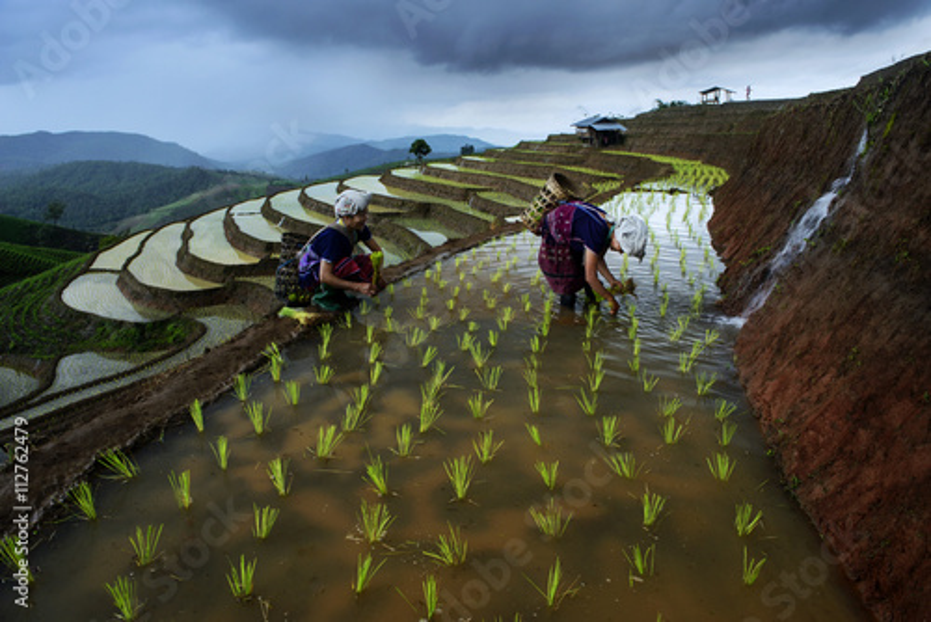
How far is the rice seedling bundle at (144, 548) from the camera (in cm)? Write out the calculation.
Edge pixels: (146, 526), (145, 566)
Physical span: about 16.5 cm
Apparent span = sqrt((146 - 145)^2 + (566 - 526)^2) = 40 px
Focal length: about 480 px
Distance from the camera = focal length * physical span / apparent span = 480 * 16.5 / 40 = 198.0 cm
